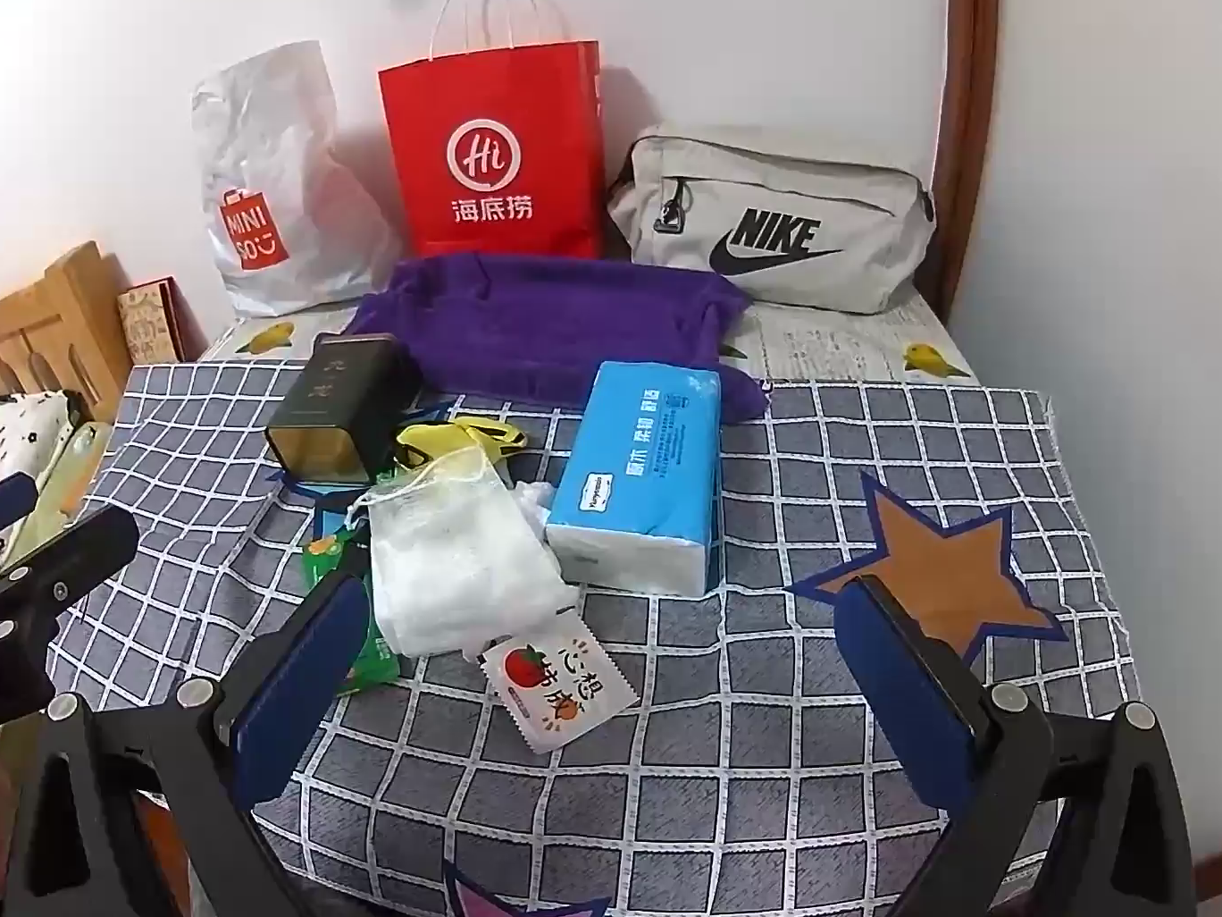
Input: Give me the width of the blue tissue pack, please.
A: 9 cm B: 5 cm
Output: A
Input: Between the blue tissue pack and the small strawberry sachet, which is further from where the shot was taken?
A: the blue tissue pack B: the small strawberry sachet
Output: A
Input: From the camera, how far is the dark tin box?
A: 11 cm B: 37 cm C: 6 cm D: 20 cm
Output: B
